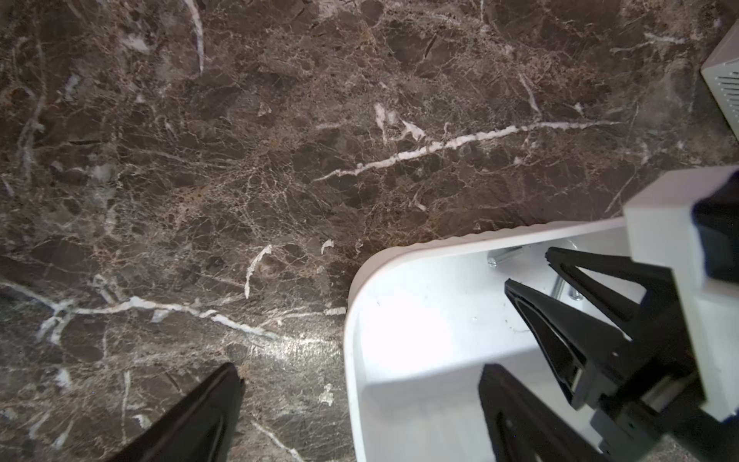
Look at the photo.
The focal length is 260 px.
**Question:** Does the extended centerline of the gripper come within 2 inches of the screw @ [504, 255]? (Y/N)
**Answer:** N

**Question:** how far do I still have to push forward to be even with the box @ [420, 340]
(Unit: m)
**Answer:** 0.098 meters

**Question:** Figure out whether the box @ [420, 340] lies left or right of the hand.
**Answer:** right

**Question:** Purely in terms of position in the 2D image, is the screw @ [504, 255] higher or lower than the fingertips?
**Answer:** higher

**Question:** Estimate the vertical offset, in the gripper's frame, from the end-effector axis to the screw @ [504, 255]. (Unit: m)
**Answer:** 0.034 meters down

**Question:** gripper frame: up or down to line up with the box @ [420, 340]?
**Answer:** down

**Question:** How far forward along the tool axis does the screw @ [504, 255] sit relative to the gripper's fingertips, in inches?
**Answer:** 5.2 inches

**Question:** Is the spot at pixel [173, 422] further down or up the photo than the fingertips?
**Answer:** down

